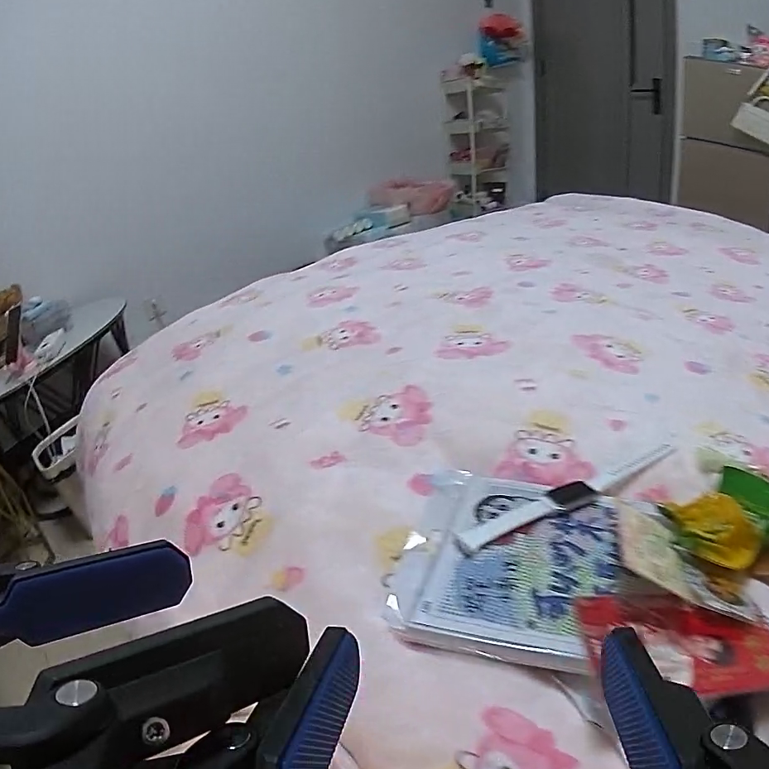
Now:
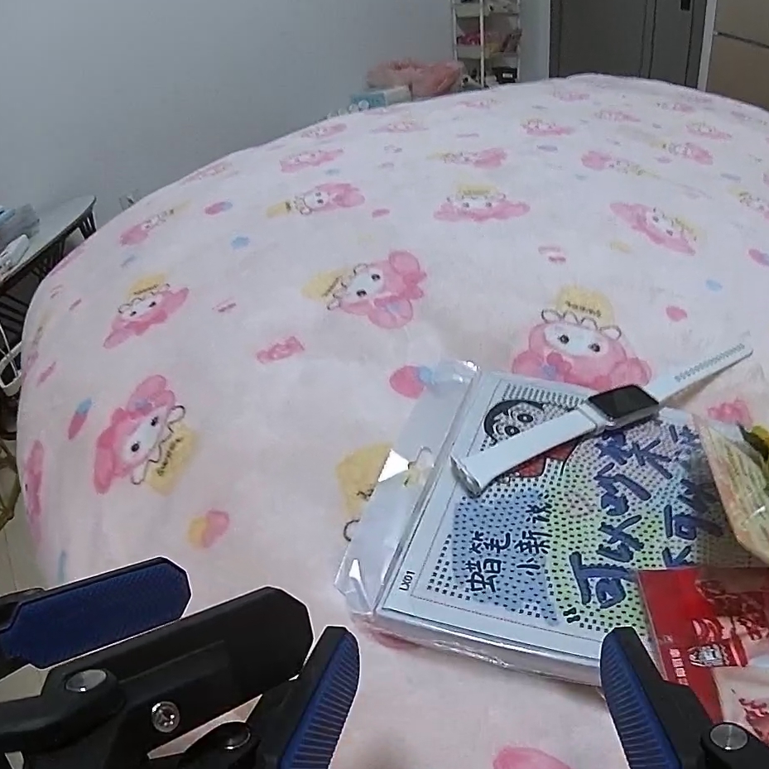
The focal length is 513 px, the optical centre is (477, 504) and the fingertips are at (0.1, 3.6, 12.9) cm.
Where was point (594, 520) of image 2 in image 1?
[547, 569]
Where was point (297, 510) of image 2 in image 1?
[350, 567]
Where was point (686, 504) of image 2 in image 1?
[612, 557]
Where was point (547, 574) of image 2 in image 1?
[515, 601]
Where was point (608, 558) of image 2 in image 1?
[555, 591]
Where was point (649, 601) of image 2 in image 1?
[581, 615]
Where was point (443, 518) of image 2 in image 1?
[448, 570]
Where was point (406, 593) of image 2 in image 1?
[425, 614]
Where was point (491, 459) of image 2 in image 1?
[479, 534]
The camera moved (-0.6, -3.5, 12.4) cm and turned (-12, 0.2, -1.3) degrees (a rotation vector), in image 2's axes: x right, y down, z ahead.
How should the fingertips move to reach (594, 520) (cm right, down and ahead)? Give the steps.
Same point in image 1: (547, 569)
Lens distortion: small
Corrected for the turn = (547, 569) rotated by (12, -0.2, 1.3) degrees = (545, 463)
Shift in y = 463 − 520 = -57 px
Pixels from centre = 463 − 504 = -41 px
Depth = (focal length × move down − pixels from centre × move ahead) ÷ shift = (513 × (-3.5) − (-41) × 12.4) ÷ (-57) = (-1795.5 − (-508.4)) ÷ (-57) = -1287.1 ÷ (-57) = 22.6 cm
Right of the camera = (x − centre x) × depth ÷ focal length = (594 − 477) × 22.6 ÷ 513 = 5.2 cm
Down from the camera = (y − centre y) × depth ÷ focal length = (520 − 504) × 22.6 ÷ 513 = 0.7 cm
From the fingertips = (right, down, depth) − fingertips = (5.2, 0.7, 22.6) − (0.1, 3.6, 12.9) = (5.1, -2.9, 9.7) cm
Between the fingers? no
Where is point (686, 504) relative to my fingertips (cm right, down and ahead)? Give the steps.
Same point in image 1: (612, 557)
Lens distortion: too large to triangulate
Depth by eye ≈ 23.5 cm
Right of the camera ≈ 10.2 cm
Down from the camera ≈ 0.0 cm
From the fingertips = (right, down, depth) − fingertips = (10.2, 0.0, 23.5) − (0.1, 3.6, 12.9) = (10.1, -3.6, 10.6) cm
Between the fingers? no
